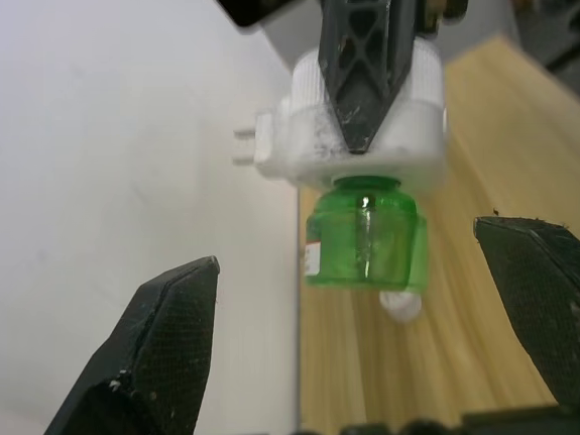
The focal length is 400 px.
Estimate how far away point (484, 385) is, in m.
0.237
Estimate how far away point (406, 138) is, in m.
0.106
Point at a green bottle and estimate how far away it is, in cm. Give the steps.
Pixel: (366, 238)
Endpoints: (307, 227), (426, 236)
Apparent size = √((426 - 307)² + (236 - 227)²) = 119 px
Real size ≈ 3.3 cm
Distance = focal length · real size / apparent size = 400 · 3.3 / 119 = 11.1 cm
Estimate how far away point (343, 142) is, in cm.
10.5
